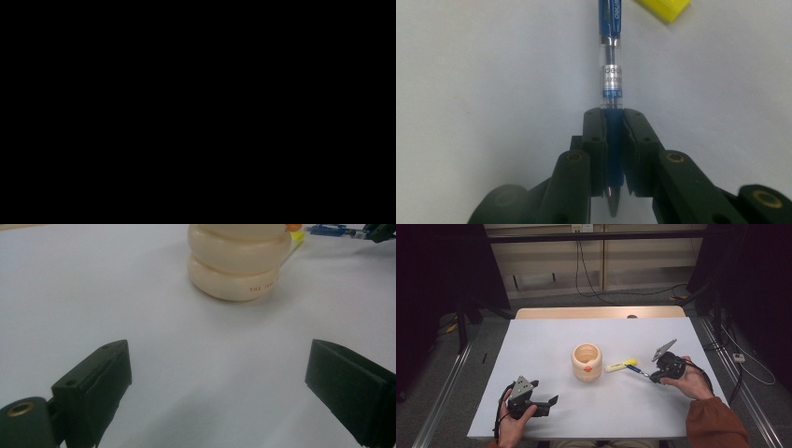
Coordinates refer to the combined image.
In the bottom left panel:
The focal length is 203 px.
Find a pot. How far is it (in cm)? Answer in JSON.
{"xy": [238, 263], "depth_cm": 17.7}
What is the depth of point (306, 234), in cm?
35.0
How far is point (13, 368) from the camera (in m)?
0.154
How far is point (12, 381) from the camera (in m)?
0.147
